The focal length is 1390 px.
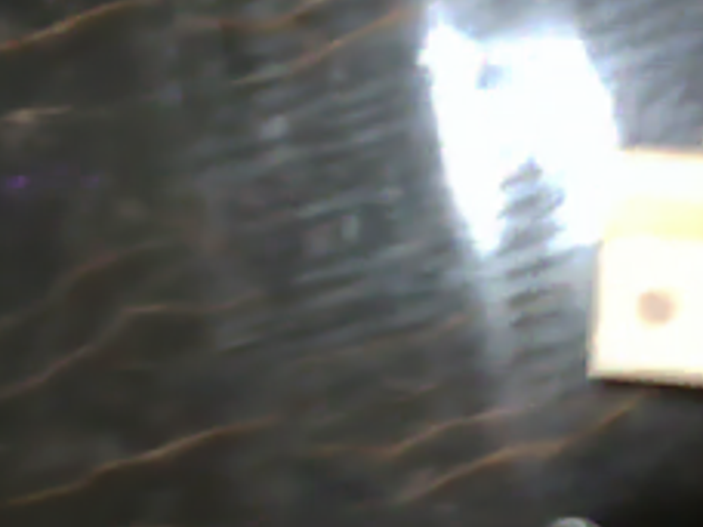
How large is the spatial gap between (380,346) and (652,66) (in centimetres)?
12.7

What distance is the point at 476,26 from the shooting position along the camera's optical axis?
457 millimetres

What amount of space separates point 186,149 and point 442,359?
0.111 metres

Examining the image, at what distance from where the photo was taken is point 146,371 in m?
0.474

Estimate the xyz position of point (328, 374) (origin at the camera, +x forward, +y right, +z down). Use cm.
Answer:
(46.3, -0.8, 3.7)

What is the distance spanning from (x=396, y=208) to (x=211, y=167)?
6.4 centimetres

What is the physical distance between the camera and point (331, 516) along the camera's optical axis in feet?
1.518

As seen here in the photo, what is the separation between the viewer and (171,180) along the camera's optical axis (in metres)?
0.473

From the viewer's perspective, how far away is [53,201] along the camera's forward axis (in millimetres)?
480

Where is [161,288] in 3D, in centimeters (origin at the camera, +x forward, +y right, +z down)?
(47.3, -6.4, 0.8)

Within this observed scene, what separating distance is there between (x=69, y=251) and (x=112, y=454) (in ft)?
0.231

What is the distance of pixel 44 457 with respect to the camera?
0.479 metres

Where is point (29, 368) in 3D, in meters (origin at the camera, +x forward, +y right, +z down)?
(0.480, -0.110, 0.036)

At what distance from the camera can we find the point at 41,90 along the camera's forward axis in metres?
0.481

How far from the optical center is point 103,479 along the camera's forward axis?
1.560 feet

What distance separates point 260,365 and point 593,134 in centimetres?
13.4

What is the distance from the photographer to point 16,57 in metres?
0.482

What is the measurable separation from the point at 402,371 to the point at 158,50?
0.445 feet
